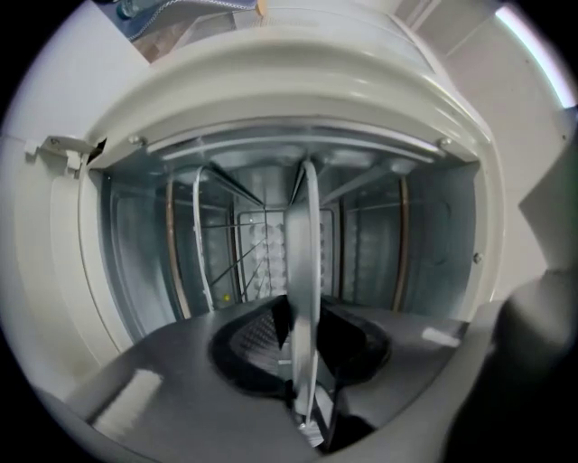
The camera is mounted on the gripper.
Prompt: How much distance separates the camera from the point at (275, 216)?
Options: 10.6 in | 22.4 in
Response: 10.6 in

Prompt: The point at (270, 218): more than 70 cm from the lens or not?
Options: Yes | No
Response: No

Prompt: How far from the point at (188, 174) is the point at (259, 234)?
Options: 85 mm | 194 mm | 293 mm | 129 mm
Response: 194 mm

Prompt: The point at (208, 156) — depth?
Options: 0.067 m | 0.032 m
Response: 0.067 m

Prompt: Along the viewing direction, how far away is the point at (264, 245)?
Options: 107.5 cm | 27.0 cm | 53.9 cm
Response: 27.0 cm

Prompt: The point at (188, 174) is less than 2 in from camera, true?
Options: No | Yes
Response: No

